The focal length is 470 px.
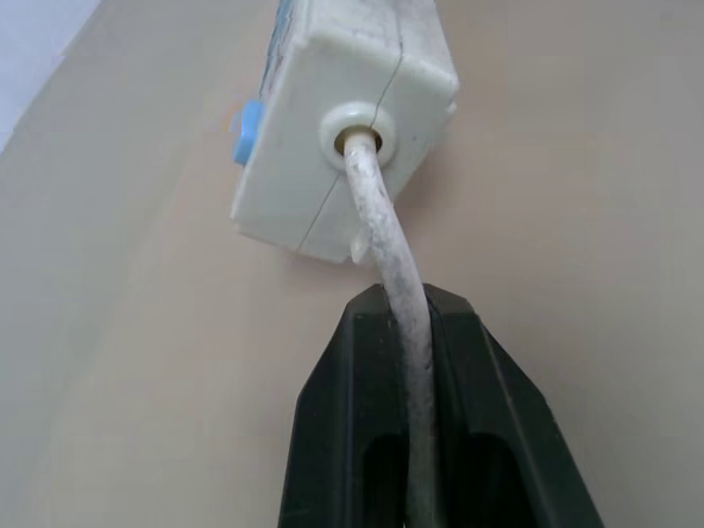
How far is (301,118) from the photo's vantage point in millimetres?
94

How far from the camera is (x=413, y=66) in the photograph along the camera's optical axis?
0.087 meters

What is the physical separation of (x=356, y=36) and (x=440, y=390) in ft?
0.205

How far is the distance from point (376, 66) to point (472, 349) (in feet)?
0.176

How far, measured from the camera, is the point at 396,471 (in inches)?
2.36

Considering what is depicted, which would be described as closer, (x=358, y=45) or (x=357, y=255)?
(x=358, y=45)

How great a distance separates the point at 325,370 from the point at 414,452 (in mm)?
18

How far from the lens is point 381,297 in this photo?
0.266 ft

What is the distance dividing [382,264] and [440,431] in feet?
0.090

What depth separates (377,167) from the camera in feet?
0.294

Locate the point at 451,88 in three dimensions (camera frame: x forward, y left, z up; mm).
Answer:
(91, -19, 34)

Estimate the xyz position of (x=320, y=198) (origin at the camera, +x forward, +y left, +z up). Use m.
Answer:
(0.109, 0.007, 0.015)

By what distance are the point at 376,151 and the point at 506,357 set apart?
0.158 feet

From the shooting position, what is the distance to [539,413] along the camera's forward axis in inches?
2.40

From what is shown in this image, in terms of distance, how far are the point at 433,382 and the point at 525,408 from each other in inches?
0.55

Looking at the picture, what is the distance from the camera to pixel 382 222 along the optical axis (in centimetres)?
8.1

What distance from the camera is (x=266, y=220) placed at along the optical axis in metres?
0.116

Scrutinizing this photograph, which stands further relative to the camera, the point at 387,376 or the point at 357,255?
the point at 357,255

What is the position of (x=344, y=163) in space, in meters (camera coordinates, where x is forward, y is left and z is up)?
(0.098, 0.002, 0.021)

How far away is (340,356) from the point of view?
67mm

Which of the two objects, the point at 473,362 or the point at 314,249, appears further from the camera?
the point at 314,249
